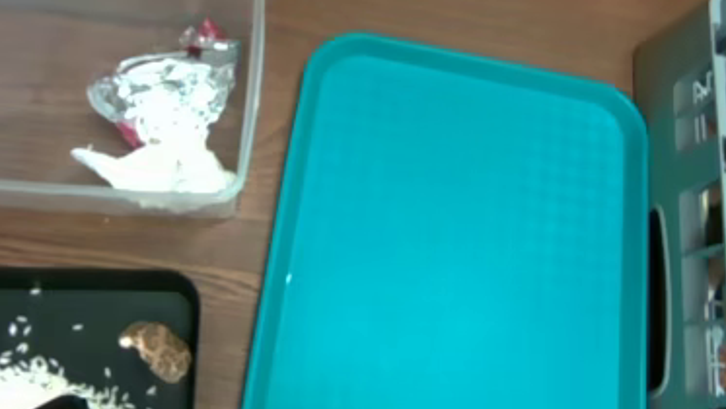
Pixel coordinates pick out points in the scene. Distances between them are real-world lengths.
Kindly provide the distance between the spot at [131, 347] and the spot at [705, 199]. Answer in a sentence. Measured point to point, the spot at [131, 347] and the spot at [705, 199] are 43.2 centimetres apart.
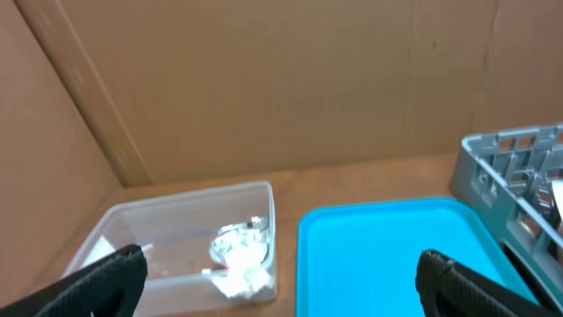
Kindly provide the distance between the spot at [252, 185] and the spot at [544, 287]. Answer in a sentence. Measured point to point, the spot at [252, 185] and the spot at [544, 287] are 42.3 centimetres apart.
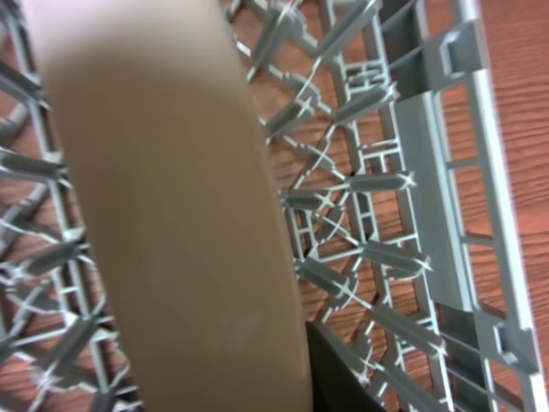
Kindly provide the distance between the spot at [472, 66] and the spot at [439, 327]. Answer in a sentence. Measured point to point, the spot at [472, 66] and the spot at [439, 327] are 20.0 centimetres apart.
